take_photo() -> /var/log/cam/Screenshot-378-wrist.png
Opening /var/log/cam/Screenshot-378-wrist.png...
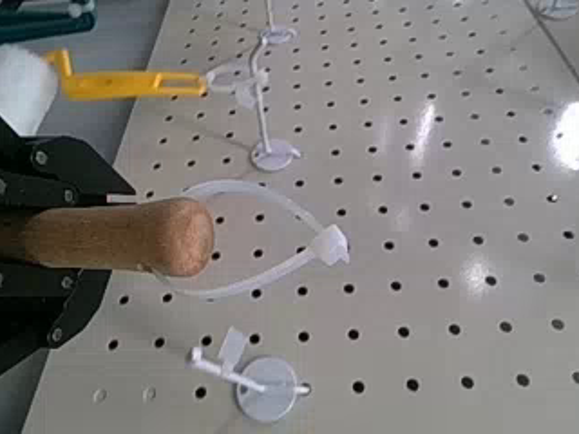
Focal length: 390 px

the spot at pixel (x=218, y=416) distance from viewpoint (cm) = 20.8
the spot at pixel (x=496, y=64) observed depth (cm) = 35.1
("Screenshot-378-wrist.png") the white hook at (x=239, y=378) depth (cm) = 18.1
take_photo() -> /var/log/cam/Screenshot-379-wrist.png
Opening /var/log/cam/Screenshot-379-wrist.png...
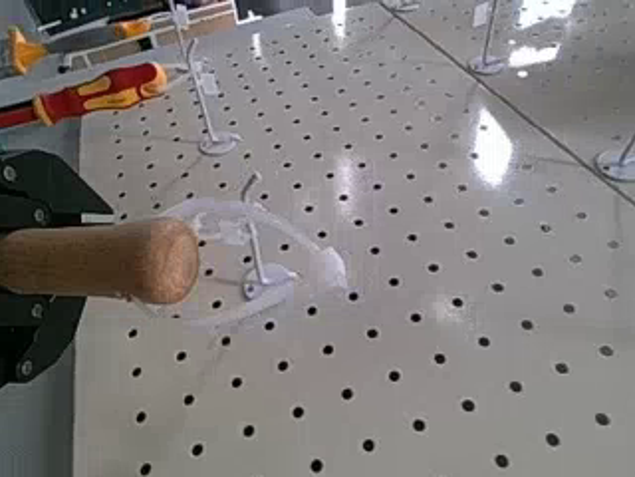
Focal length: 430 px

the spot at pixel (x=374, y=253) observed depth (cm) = 30.6
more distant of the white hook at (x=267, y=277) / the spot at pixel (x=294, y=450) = white hook at (x=267, y=277)
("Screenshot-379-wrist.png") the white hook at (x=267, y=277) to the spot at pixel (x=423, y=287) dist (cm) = 10.4
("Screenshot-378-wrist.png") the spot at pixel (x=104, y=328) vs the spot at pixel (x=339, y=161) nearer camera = spot at pixel (x=104, y=328)
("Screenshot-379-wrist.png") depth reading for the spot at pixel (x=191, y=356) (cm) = 26.2
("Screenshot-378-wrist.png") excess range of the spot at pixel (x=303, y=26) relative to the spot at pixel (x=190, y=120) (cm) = 7.0
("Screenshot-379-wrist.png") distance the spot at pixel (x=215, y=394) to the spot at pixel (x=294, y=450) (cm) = 5.6
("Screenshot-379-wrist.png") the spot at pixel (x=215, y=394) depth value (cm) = 24.6
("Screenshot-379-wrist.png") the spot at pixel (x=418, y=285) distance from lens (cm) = 28.6
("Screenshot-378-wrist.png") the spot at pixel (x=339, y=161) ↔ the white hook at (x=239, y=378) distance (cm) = 18.0
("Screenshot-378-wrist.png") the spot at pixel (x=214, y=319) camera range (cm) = 24.0
